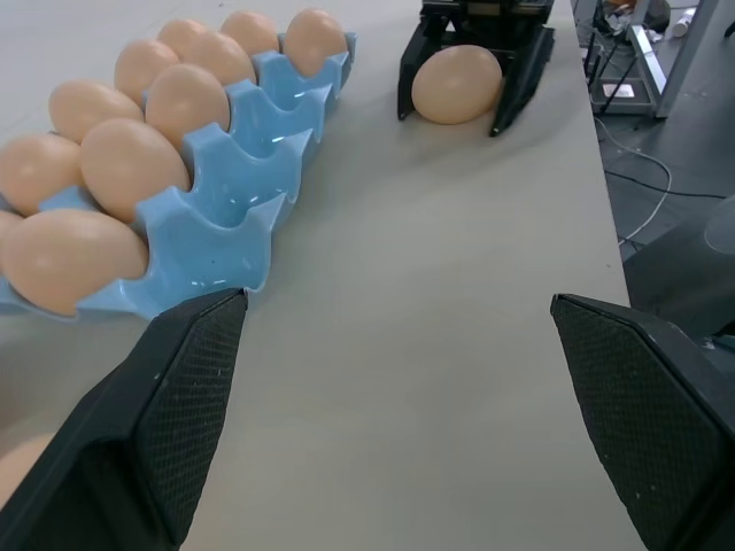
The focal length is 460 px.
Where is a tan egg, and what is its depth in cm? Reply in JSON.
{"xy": [80, 103], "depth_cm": 21.9}
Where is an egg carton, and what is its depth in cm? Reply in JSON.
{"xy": [208, 232], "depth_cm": 17.4}
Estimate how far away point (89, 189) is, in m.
0.193
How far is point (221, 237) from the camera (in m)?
0.175
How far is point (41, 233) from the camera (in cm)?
15.5
